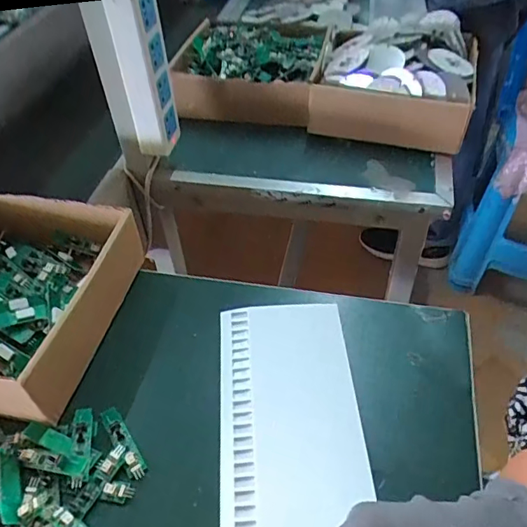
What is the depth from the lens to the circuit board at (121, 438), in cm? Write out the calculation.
Opposite edges: (106, 409), (142, 478)
Physical span parallel to the image plane ≈ 6.0 cm
Span in pixels = √((142 − 106)² + (478 − 409)²) = 78 px
Focal length ≈ 500 px
Distance from the camera = focal length × physical span / span in pixels = 500 × 6.0 / 78 = 38.5 cm
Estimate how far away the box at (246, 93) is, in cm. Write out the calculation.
Opposite edges: (172, 84), (310, 84)
Physical span parallel to the image plane ≈ 20.2 cm
Span in pixels = 310 − 172 = 138 px
Distance from the camera = focal length × physical span / span in pixels = 500 × 20.2 / 138 = 73.2 cm
